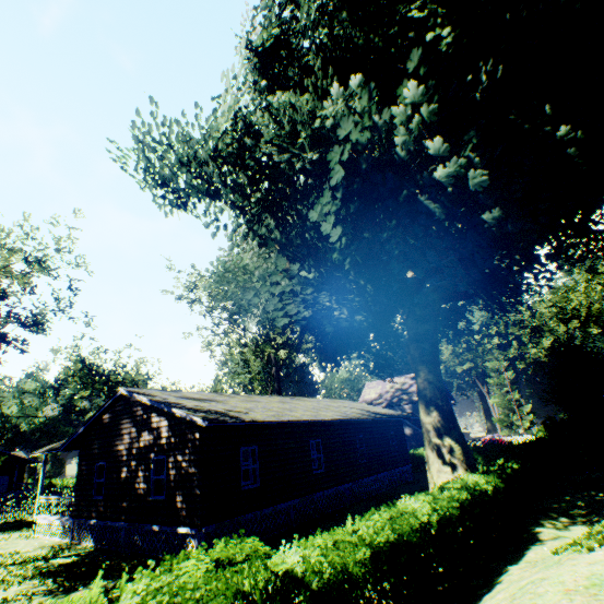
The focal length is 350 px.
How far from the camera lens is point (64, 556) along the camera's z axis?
14.3 m

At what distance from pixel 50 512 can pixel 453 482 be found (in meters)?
22.8

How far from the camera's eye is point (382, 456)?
949 inches

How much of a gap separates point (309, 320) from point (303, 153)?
10.3 metres

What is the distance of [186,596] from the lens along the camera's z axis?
12.6 feet

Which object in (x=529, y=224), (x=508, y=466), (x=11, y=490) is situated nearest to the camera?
(x=529, y=224)

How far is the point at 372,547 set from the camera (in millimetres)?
6382

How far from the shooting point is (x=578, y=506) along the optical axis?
13633mm

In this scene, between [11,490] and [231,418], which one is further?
[11,490]

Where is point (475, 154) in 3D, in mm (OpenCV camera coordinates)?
(4839, -4118, 10014)

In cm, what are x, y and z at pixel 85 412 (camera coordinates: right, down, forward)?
(-4821, 2456, 7576)

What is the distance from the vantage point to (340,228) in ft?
34.5

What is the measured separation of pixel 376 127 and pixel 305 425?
14481 millimetres

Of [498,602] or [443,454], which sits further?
[443,454]

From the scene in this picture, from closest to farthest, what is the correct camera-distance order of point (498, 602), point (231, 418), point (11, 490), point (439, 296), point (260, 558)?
point (260, 558)
point (498, 602)
point (231, 418)
point (439, 296)
point (11, 490)

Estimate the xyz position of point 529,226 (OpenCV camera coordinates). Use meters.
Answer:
(7.40, -2.46, 11.73)

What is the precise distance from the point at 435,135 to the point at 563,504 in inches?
576

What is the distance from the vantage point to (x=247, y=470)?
78.3ft

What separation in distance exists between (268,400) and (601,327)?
75.7 metres

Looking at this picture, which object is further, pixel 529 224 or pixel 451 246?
pixel 529 224

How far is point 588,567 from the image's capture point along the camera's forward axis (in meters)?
5.54

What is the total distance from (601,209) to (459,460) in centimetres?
1815

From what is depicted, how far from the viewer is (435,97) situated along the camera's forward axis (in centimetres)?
1013
